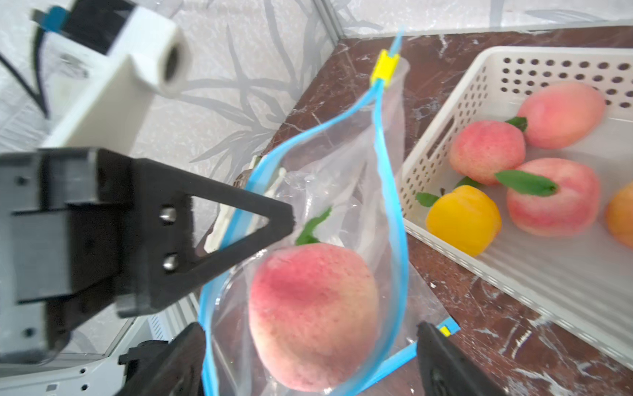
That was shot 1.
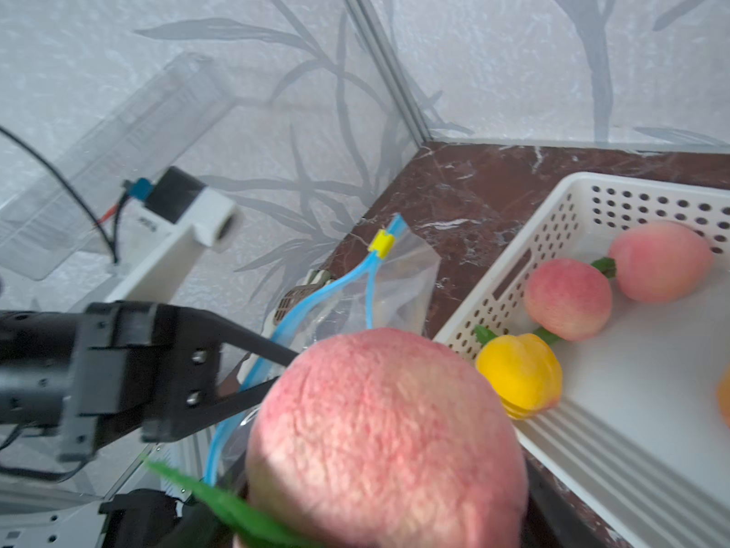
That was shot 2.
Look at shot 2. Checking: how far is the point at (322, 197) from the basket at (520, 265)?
Approximately 47.2 cm

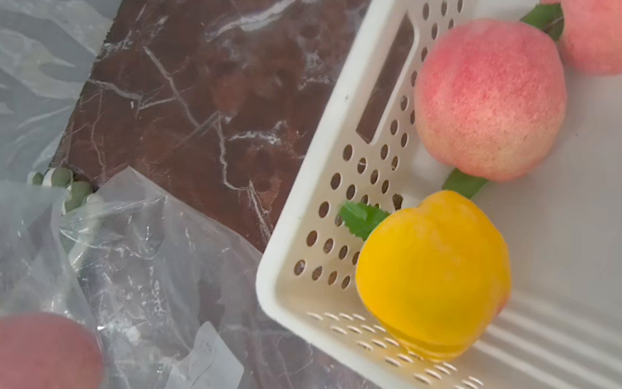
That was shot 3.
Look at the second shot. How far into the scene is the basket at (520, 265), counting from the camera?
Approximately 33.6 cm

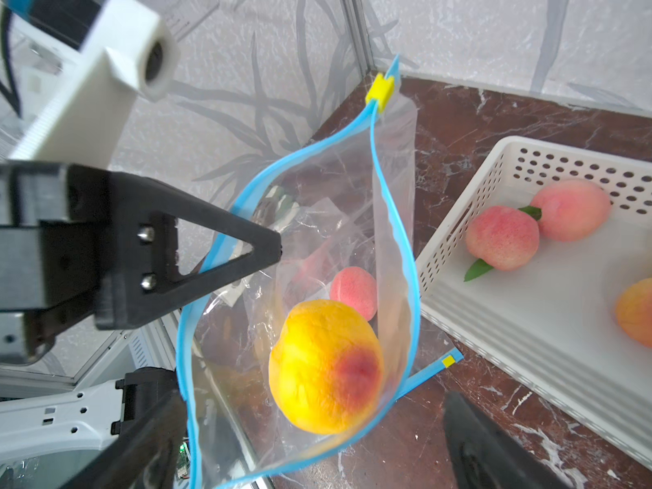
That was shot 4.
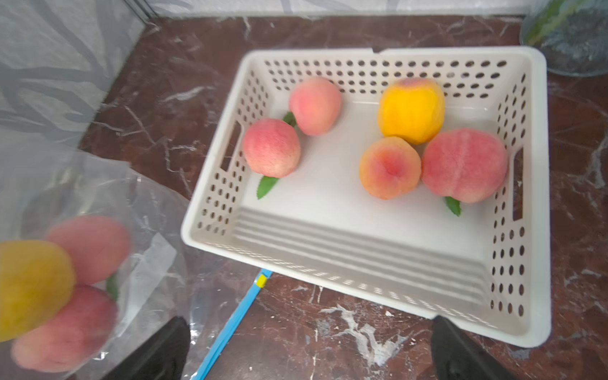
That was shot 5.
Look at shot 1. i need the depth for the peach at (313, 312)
Approximately 12.1 cm

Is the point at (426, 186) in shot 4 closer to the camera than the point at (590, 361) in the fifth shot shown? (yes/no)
No

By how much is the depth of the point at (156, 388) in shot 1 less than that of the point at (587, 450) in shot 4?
22.3 cm

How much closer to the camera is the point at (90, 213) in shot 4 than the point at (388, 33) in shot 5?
28.9 cm

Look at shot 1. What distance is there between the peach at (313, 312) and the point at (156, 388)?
Approximately 6.9 cm

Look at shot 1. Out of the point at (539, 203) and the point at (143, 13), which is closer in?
The point at (143, 13)

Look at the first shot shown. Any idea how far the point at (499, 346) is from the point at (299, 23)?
Approximately 72.1 cm

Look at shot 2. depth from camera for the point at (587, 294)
Approximately 27.1 cm

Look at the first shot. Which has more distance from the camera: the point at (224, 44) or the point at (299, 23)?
The point at (299, 23)

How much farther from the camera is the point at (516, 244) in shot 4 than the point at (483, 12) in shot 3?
8.8 cm

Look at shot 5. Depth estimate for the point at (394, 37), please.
Approximately 38.6 cm

